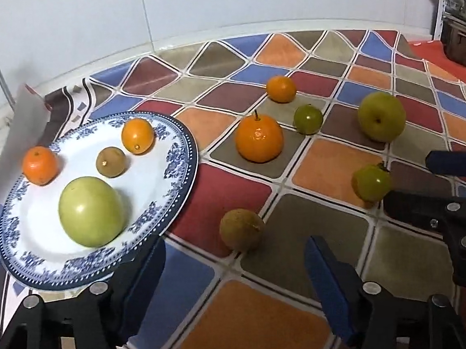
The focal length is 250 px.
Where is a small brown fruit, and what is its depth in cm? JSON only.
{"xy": [242, 229], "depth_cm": 14.2}
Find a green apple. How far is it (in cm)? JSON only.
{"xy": [92, 212], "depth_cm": 14.2}
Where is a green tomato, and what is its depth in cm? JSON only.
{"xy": [372, 182], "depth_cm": 15.7}
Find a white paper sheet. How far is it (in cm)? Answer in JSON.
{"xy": [26, 125], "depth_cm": 26.4}
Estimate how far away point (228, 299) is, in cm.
13.2
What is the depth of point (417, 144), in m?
0.21
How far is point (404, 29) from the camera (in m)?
0.45
